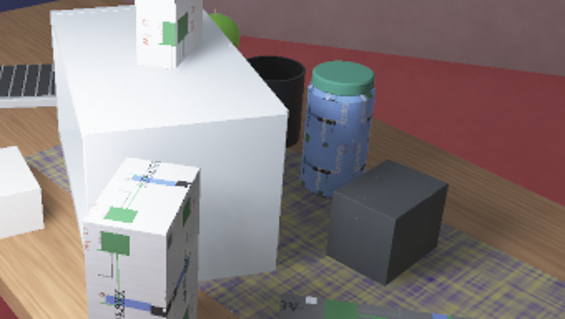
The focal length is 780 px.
(1) Can you tell how far the jar located at <336, 125> is from the camera? Roughly is fine.
Solution: 85 centimeters
(2) Estimate depth: the box located at <2, 193>. Roughly is fine.
Solution: 76 centimeters
(3) Tell me which of pixel <275, 82> and pixel <132, 316> sits nearer to the lens.
Solution: pixel <132, 316>
(4) Give the depth of pixel <178, 127> relative to the camera. Roughly is fine.
Solution: 66 centimeters
(5) i need the depth for pixel <248, 276>
Roughly is fine.
Solution: 76 centimeters
